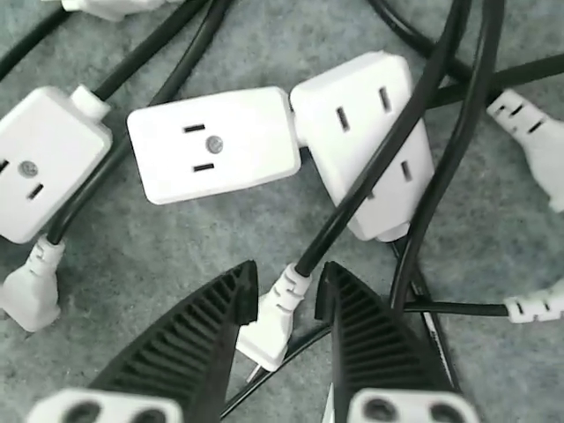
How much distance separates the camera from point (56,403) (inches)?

It's 2.8 inches away.

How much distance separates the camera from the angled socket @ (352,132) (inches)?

It's 4.5 inches away.

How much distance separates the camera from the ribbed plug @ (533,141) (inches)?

It's 4.7 inches away.

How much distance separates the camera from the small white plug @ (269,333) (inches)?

It's 5.6 inches away.

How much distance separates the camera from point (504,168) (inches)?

It's 5.2 inches away.

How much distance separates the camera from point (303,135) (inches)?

It's 4.6 inches away.

